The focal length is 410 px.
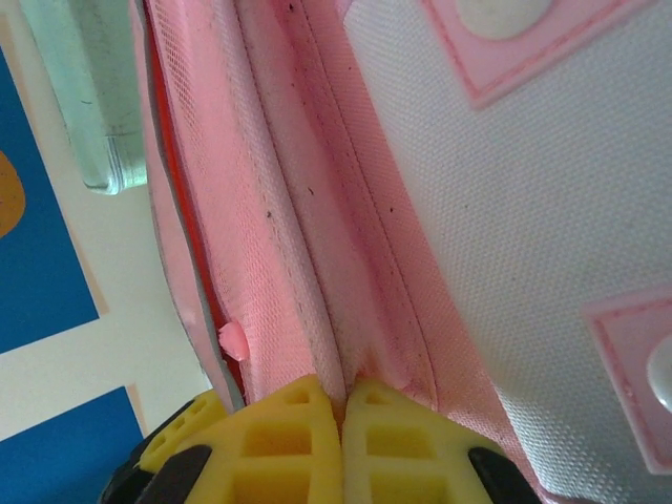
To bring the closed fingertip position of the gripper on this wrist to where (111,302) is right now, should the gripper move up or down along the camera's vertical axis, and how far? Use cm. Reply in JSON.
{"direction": "down", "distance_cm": 4.6}

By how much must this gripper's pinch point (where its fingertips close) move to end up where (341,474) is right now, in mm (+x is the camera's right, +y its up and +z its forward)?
(0, 3, -36)

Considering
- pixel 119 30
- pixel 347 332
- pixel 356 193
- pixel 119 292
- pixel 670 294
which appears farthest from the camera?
pixel 119 292

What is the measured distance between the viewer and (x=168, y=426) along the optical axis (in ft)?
0.664

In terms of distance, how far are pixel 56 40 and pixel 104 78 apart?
9.2 cm

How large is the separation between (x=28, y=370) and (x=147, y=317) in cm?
16.7

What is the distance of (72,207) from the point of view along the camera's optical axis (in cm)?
56.6

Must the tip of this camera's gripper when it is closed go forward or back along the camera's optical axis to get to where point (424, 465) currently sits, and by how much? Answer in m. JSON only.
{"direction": "back", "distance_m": 0.034}

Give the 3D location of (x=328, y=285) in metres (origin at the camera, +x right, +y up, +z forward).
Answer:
(-0.001, -0.007, 0.088)

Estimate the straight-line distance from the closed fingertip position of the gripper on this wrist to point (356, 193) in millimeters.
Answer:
50

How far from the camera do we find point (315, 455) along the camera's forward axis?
0.200 feet

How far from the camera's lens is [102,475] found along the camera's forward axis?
0.661 metres

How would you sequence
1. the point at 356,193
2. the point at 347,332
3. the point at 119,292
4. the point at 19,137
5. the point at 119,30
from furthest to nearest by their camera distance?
1. the point at 119,292
2. the point at 19,137
3. the point at 119,30
4. the point at 356,193
5. the point at 347,332

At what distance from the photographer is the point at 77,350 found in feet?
1.994

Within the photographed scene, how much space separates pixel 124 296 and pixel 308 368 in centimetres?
63.0

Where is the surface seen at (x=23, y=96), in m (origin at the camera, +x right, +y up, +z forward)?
(-0.387, 0.193, 0.510)

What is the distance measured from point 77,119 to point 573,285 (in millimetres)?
503

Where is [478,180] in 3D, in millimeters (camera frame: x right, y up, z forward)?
(28, 14, 80)

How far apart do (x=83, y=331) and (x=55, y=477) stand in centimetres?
23.0

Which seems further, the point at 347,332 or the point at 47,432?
the point at 47,432

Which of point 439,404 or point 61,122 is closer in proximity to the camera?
point 439,404

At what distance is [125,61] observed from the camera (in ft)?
1.218

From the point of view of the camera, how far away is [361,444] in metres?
0.064

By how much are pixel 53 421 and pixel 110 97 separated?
504mm

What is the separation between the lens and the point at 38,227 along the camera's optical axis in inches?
21.50

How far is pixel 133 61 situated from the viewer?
14.77 inches

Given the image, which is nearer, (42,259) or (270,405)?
(270,405)
